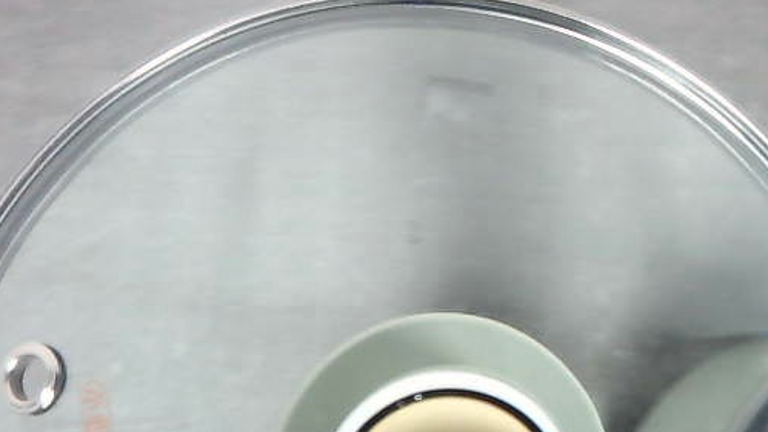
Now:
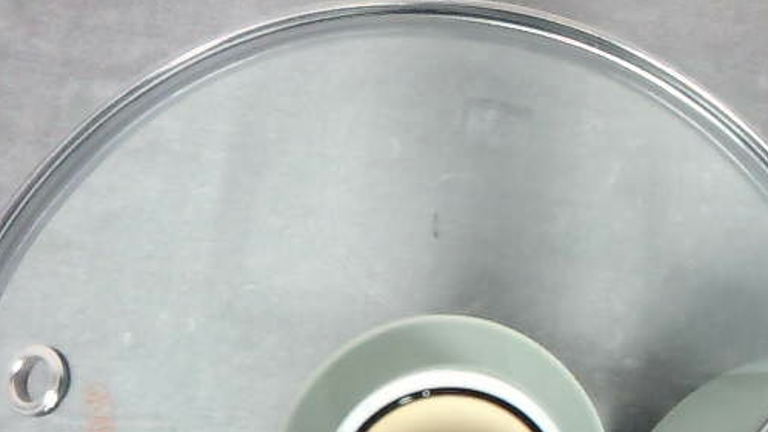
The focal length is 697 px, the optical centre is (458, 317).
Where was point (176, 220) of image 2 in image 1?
[151, 248]
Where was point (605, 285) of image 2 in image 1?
[587, 277]
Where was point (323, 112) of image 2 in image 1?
[291, 128]
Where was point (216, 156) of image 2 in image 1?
[186, 180]
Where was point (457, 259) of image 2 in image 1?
[437, 263]
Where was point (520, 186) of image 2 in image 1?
[494, 185]
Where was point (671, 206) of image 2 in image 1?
[647, 193]
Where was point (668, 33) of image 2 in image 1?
[630, 19]
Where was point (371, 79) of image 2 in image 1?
[336, 90]
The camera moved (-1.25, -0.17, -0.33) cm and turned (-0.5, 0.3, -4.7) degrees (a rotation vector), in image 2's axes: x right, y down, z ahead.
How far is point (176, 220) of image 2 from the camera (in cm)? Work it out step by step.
In image 1: (151, 248)
Lens distortion: small
Corrected for the turn = (151, 248) rotated by (0.5, -0.3, 4.7) degrees = (153, 217)
Parallax in x = 153 − 176 = -23 px
Pixels from centre = 153 − 458 = -305 px
Depth = (focal length × move right − pixels from centre × move ahead) ÷ parallax = (697 × (-1.25) − (-305) × (-0.33)) ÷ (-23) = (-871.25 − 100.65) ÷ (-23) = -971.9 ÷ (-23) = 42.3 cm
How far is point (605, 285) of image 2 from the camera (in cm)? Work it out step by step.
In image 1: (587, 277)
Lens distortion: small
Corrected for the turn = (587, 277) rotated by (0.5, -0.3, 4.7) degrees = (586, 281)
Parallax in x = 586 − 605 = -19 px
Pixels from centre = 586 − 458 = 128 px
Depth = (focal length × move right − pixels from centre × move ahead) ÷ parallax = (697 × (-1.25) − 128 × (-0.33)) ÷ (-19) = (-871.25 − (-42.24)) ÷ (-19) = -829.01 ÷ (-19) = 43.6 cm
